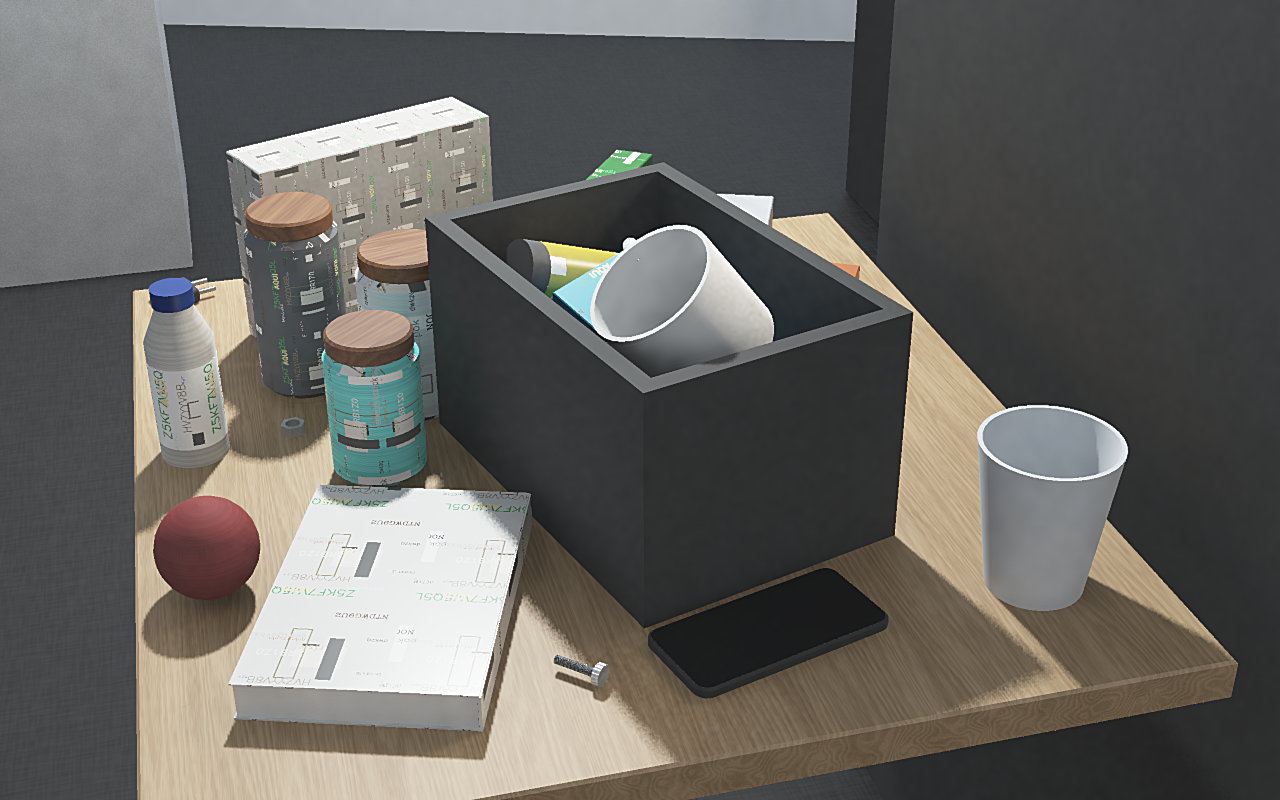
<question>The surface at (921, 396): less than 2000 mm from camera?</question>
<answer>Yes.</answer>
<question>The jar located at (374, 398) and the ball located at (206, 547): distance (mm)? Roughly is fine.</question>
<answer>170</answer>
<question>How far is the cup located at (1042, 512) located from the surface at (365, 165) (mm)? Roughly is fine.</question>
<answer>621</answer>
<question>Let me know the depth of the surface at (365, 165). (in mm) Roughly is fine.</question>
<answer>1355</answer>
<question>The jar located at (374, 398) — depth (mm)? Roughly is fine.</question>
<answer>1168</answer>
